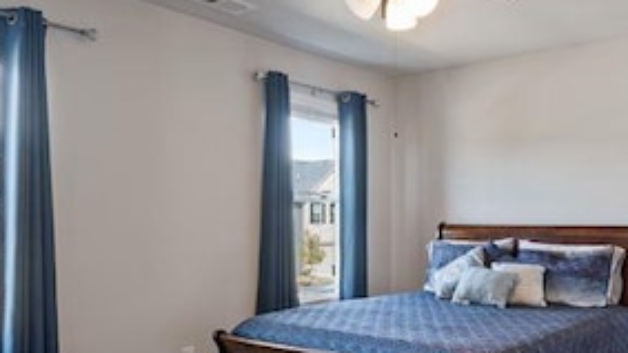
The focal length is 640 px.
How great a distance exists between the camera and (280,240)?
434cm

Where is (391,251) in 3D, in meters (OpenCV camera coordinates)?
(0.69, 0.65, 5.41)

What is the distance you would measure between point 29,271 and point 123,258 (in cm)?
56

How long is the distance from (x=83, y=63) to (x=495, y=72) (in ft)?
9.46

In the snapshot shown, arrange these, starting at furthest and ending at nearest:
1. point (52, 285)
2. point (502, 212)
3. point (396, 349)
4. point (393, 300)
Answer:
point (502, 212) → point (393, 300) → point (52, 285) → point (396, 349)

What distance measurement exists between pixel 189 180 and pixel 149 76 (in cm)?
64

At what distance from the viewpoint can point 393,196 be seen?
5.42 metres

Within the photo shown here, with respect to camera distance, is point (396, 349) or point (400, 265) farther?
point (400, 265)

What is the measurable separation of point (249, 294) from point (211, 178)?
82cm

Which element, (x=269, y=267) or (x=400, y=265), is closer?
(x=269, y=267)

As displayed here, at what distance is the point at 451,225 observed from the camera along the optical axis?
4913 mm

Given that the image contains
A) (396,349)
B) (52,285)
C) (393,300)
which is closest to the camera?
(396,349)

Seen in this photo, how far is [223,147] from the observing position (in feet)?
13.7

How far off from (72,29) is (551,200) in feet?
10.6

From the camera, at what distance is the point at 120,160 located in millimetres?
3686

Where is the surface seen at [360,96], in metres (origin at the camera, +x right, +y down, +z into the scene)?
(0.39, -0.61, 4.99)

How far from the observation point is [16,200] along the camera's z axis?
10.5ft

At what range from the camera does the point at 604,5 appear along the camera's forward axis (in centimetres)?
358

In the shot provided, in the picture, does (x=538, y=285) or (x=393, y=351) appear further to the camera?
(x=538, y=285)

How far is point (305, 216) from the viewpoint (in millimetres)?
4876

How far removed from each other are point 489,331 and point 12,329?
221 centimetres

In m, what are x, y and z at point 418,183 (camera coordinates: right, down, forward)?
(0.90, 0.06, 5.29)

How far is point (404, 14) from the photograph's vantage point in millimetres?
2512
